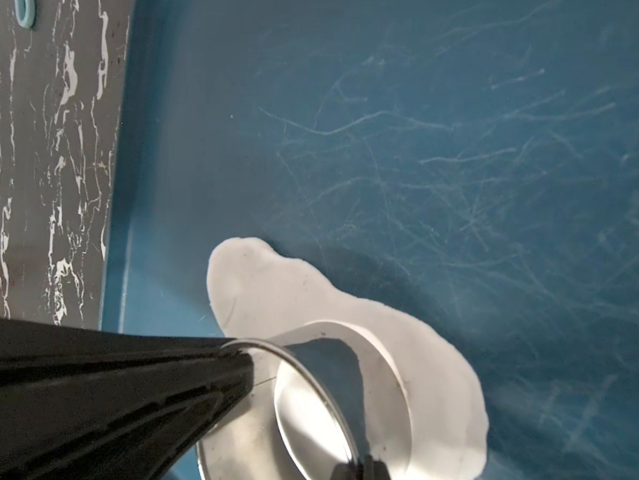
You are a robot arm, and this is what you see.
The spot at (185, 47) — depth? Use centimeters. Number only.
21.2

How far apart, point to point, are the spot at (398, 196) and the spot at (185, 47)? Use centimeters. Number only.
15.3

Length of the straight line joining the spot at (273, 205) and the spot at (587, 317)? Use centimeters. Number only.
12.6

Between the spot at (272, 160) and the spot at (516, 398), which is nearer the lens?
spot at (516, 398)

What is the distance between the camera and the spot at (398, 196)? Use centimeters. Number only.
12.7

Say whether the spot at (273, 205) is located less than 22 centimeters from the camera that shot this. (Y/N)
Y.

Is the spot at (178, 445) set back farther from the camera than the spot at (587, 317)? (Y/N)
Y.

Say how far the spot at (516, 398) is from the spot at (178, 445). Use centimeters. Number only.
10.4

